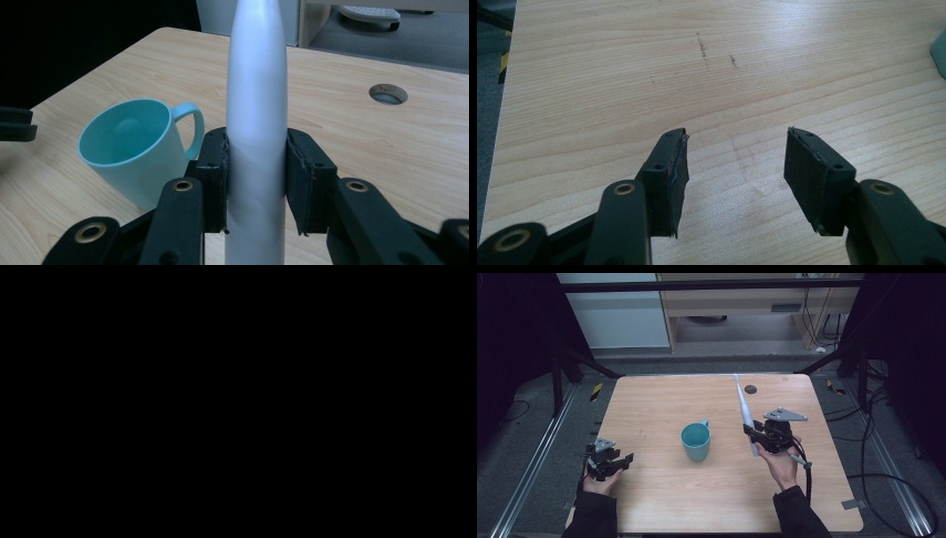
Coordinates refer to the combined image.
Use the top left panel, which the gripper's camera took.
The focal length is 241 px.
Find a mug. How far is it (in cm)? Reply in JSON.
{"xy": [135, 148], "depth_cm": 27.4}
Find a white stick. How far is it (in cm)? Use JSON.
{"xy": [256, 120], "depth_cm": 8.8}
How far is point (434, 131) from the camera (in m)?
0.29
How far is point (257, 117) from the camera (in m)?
0.09
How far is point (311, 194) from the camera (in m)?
0.07
